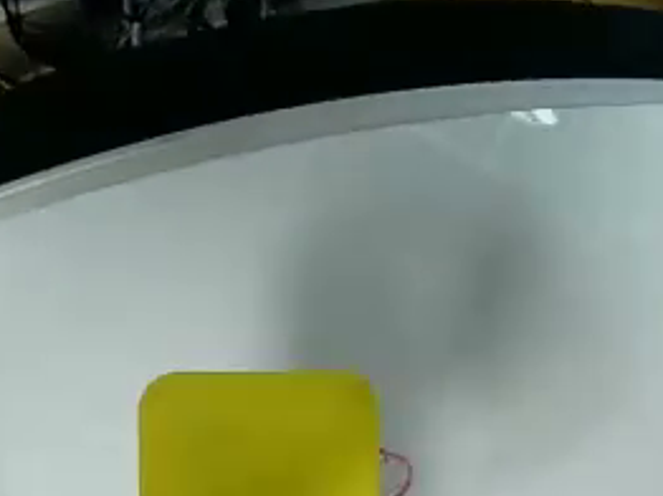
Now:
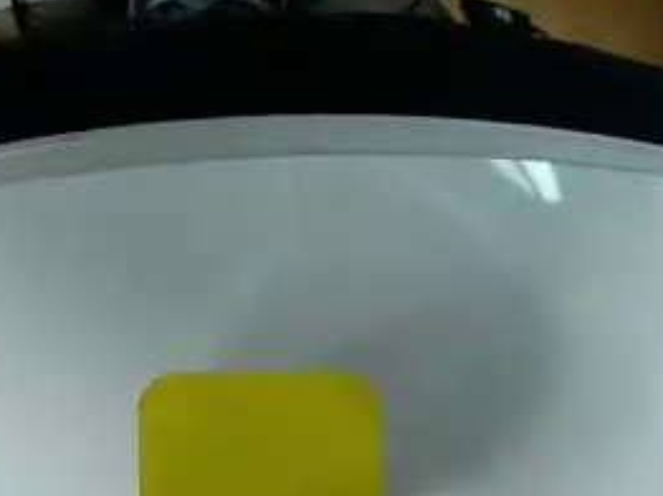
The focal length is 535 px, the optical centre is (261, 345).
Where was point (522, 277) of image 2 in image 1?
[537, 205]
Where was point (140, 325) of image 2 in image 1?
[254, 282]
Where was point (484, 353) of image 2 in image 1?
[517, 268]
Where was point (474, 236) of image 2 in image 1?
[495, 178]
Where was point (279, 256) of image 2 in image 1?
[352, 214]
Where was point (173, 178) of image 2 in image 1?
[257, 164]
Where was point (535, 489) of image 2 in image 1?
[573, 371]
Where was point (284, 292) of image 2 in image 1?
[361, 241]
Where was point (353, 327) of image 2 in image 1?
[416, 261]
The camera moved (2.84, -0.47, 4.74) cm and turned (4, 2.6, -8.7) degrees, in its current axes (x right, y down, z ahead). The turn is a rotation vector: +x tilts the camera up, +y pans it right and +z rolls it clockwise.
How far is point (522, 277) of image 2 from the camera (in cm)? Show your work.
Match in image 1: (537, 205)
Lens distortion: too large to triangulate
Estimated depth ≈ 17.7 cm
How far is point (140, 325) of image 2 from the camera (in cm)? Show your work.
Match in image 1: (254, 282)
Lens distortion: small
With the camera's turn undone = (254, 282) rotated by (-4, -2.6, 8.7) degrees = (237, 317)
Disparity in x = 237 - 140 = 97 px
Pixels from centre = 237 - 261 = -24 px
Depth = (focal length · move right - pixels from centre · move ahead) / disparity = (535 · 2.84 - (-24) · 4.74) / 97 = (1519.4 - (-113.76)) / 97 = 1633.16 / 97 = 16.8 cm
